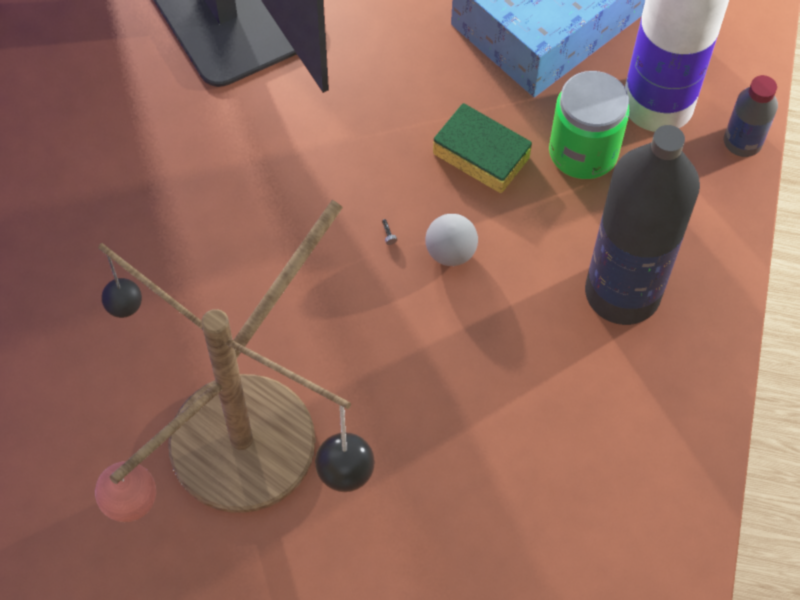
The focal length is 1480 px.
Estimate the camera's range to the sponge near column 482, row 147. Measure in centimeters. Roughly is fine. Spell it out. one hundred seventy-five centimetres
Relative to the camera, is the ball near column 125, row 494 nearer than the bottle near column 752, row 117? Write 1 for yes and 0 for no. 1
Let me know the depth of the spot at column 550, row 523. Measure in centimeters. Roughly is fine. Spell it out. one hundred fifty-seven centimetres
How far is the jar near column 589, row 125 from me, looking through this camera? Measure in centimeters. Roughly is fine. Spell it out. one hundred sixty-seven centimetres
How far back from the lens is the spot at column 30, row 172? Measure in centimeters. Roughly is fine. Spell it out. one hundred seventy-six centimetres
